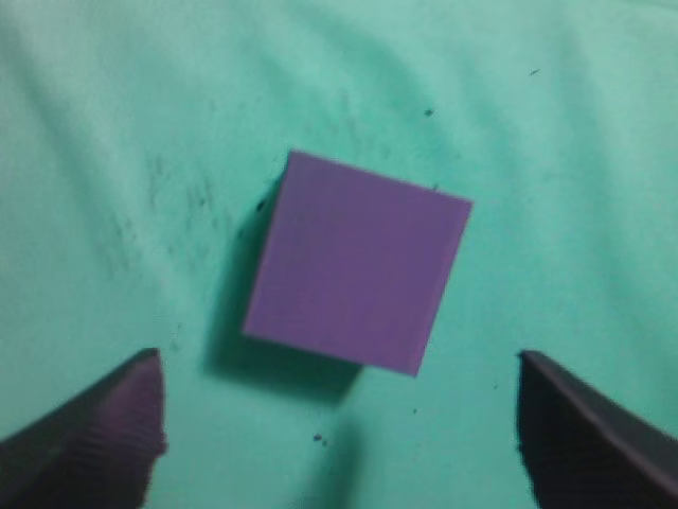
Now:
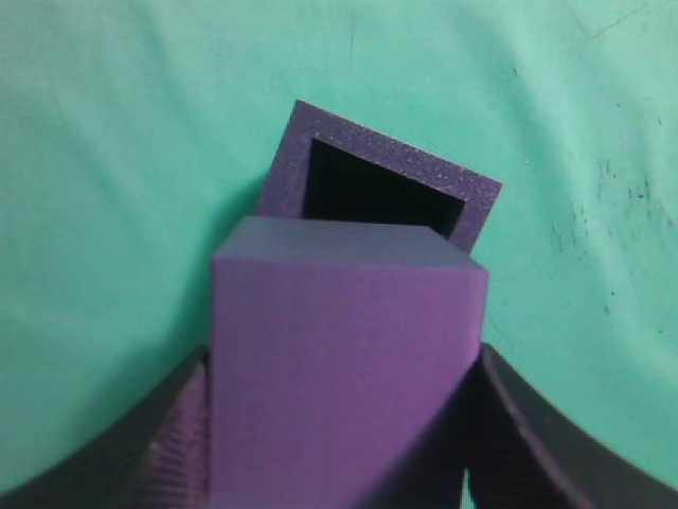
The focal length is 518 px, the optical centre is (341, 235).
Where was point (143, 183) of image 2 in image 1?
out of view
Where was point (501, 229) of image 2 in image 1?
[32, 251]
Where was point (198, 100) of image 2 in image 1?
out of view
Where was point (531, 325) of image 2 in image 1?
[85, 373]
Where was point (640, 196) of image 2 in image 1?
[202, 201]
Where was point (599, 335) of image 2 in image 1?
[171, 379]
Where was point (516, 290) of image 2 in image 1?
[61, 329]
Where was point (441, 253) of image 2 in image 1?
moved
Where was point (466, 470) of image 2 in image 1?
on the gripper
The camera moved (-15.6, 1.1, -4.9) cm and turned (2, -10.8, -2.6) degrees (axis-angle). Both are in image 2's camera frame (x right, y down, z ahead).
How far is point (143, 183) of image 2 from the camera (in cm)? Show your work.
Match in image 1: out of view, so can't triangulate
Depth ≈ 28.7 cm
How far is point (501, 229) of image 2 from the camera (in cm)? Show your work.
Match in image 1: (32, 251)
Lens distortion: small
Without the rotation = (32, 251) rotated by (-2, 10.8, 2.6) degrees = (151, 256)
Disparity in x = 151 - 501 = -350 px
Pixels from centre = 151 - 341 = -190 px
Depth = (focal length * move right - pixels from centre * move ahead) / disparity = (518 * (-15.6) - (-190) * (-4.9)) / (-350) = (-8080.8 - 931) / (-350) = -9011.8 / (-350) = 25.7 cm
